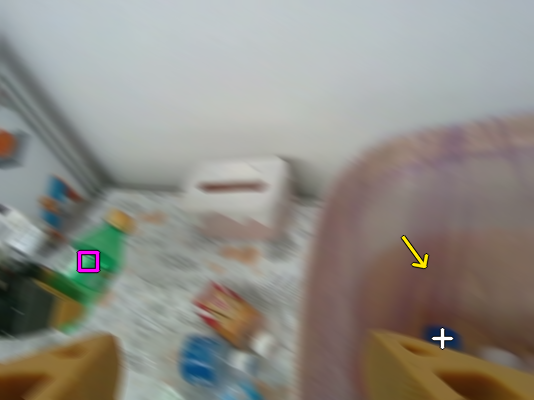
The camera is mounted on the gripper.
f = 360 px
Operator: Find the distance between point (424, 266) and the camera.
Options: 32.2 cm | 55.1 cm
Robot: 32.2 cm
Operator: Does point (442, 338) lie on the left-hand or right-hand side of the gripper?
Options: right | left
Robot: right
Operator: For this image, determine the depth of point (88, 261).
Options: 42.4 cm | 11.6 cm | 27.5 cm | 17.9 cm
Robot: 42.4 cm
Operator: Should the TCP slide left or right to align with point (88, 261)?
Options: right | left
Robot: left
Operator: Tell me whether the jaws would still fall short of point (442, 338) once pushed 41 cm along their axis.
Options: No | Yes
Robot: No
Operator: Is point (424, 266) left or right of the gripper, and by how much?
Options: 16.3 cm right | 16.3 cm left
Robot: 16.3 cm right
